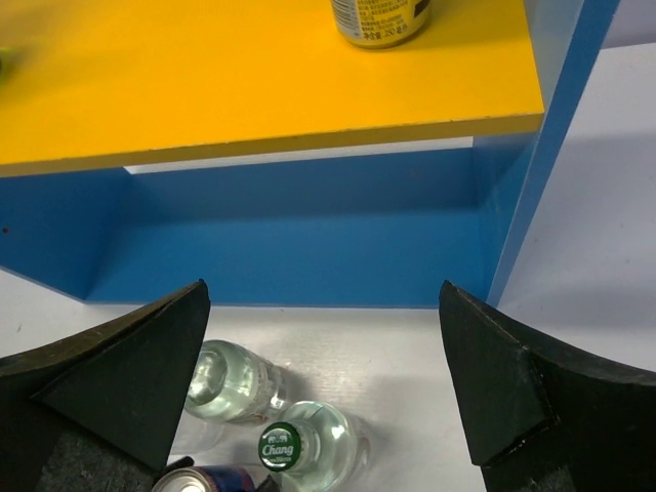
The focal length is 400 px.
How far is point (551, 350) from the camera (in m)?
0.086
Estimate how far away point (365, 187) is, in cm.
50.0
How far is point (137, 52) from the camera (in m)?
0.265
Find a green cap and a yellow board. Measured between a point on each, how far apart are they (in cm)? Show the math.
Green cap: at (279, 448), depth ≈ 23.5 cm
Yellow board: at (117, 82), depth ≈ 25.5 cm
Difference across the image ≈ 24.7 cm
Depth difference = 25.5 - 23.5 = 2.0 cm
Total distance = √(difference across the image² + depth difference²) = √(24.7² + 2.0²) = 24.8 cm
